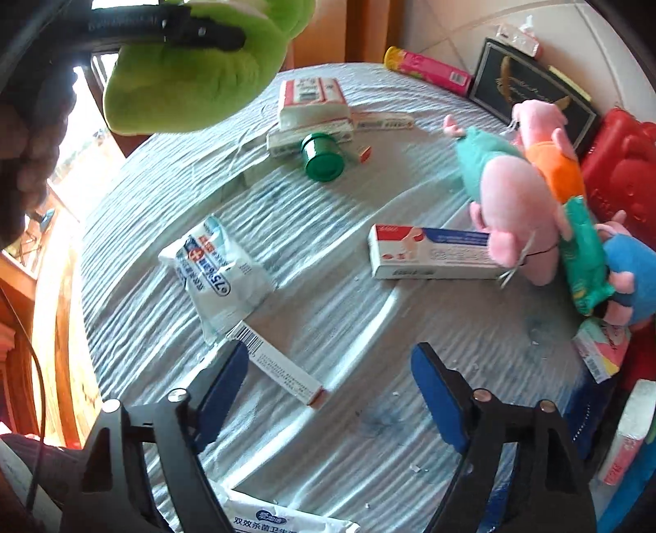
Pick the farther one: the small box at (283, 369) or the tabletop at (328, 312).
The tabletop
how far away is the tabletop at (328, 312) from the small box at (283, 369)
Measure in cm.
6.1 cm
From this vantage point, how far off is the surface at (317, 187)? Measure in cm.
25.7 cm
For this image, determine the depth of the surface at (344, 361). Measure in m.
0.180 m
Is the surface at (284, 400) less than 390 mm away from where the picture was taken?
Yes
